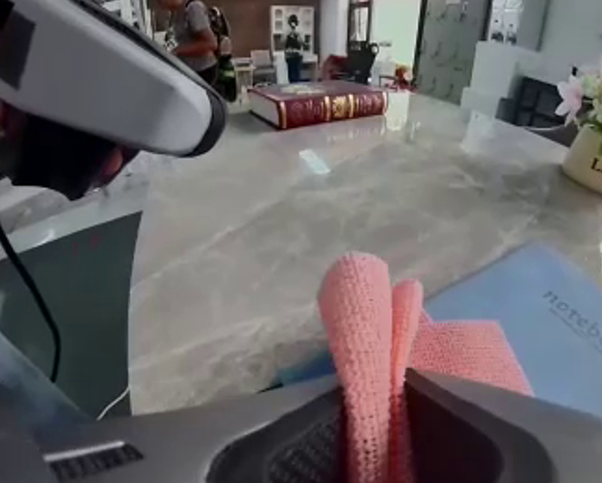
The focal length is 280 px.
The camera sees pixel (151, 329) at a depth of 168 mm.
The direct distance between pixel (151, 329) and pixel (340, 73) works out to 4402 mm.
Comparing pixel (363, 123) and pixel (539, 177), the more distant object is pixel (363, 123).
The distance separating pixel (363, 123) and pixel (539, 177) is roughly 300 mm.
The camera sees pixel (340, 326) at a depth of 95 mm.
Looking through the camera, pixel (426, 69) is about 2857 mm away.
